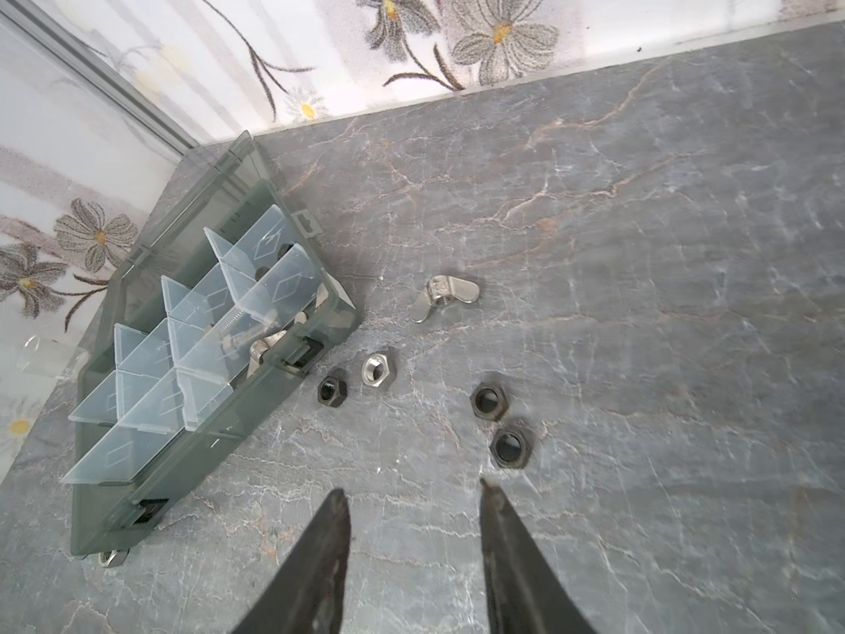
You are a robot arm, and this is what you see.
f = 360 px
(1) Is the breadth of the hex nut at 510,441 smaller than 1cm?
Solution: no
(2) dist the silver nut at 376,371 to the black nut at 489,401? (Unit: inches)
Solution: Somewhere around 3.7in.
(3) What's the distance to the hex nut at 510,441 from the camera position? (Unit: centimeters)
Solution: The camera is 21.6cm from the hex nut at 510,441.
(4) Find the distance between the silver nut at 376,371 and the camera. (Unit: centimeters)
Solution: 28.3cm or so.
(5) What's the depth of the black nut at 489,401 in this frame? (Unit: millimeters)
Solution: Roughly 233mm.
